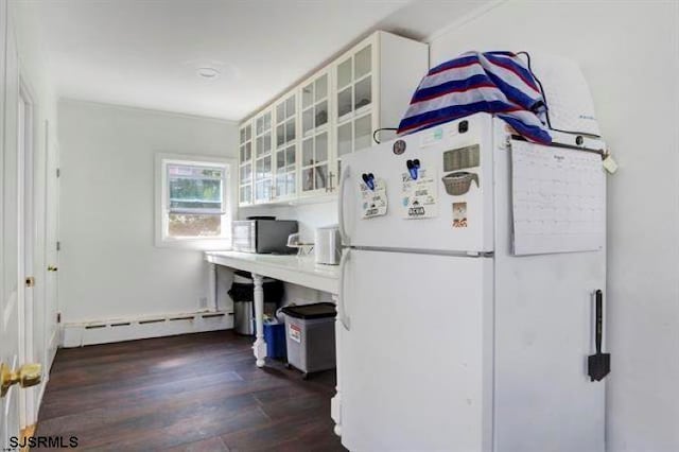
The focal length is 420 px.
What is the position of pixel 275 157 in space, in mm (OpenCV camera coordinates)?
(-588, -627, 3865)

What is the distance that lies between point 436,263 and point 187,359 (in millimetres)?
2921

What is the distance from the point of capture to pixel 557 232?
1.51m

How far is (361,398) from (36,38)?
2.72 m

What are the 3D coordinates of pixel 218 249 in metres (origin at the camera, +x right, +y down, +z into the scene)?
(-1.39, 0.27, 4.81)

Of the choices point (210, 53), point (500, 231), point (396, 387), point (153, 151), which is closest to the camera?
point (500, 231)

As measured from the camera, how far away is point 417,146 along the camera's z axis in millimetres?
1597

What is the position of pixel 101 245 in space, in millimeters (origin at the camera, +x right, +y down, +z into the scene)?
(-2393, 197, 4238)

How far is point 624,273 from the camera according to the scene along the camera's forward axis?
1.71 meters

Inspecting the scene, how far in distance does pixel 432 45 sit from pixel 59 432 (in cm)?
315

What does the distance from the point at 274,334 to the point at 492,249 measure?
2.66 meters

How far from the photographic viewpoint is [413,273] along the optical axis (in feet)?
5.31

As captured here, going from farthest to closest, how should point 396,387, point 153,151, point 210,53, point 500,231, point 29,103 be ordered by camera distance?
point 153,151
point 210,53
point 29,103
point 396,387
point 500,231

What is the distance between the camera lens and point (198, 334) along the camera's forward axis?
4.51 meters

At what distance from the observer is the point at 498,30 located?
7.25 ft

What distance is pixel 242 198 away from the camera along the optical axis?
476cm

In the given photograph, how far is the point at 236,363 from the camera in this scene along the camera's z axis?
354cm

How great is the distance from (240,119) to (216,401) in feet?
10.2

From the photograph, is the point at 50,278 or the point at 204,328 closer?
the point at 50,278

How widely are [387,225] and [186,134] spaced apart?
3.59 m

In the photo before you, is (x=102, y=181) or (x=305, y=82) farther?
(x=102, y=181)

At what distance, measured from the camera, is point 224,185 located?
490cm
